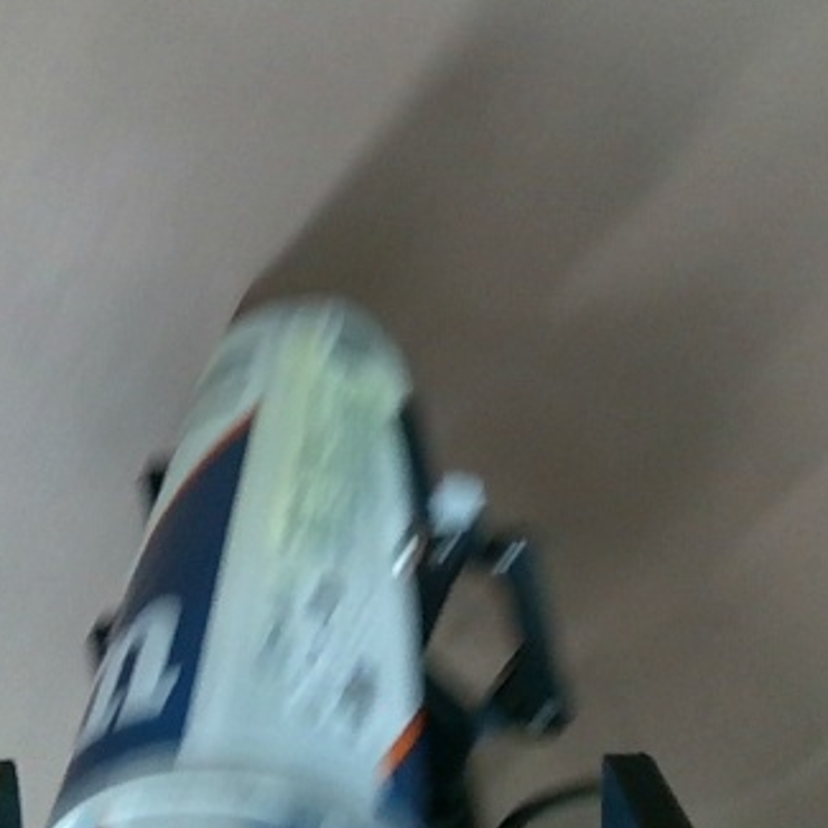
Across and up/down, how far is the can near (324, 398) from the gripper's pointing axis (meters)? Left: 0.003 m and up: 0.050 m.
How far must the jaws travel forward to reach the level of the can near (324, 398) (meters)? 0.124 m.
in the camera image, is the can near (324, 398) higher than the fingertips Yes.
